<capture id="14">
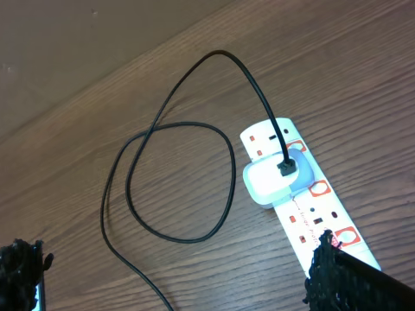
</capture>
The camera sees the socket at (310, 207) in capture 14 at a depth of twelve inches.
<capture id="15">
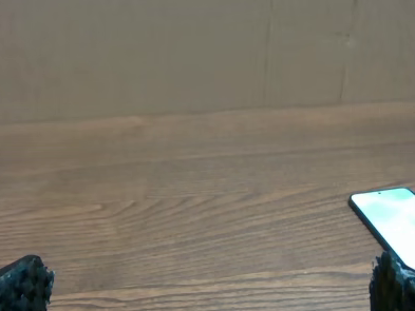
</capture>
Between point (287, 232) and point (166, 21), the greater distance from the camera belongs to point (166, 21).
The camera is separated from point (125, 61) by twenty-two inches.
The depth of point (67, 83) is twenty-three inches.
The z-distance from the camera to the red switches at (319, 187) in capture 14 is thirteen inches.
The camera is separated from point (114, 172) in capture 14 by eighteen inches.
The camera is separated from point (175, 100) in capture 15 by twenty-four inches.
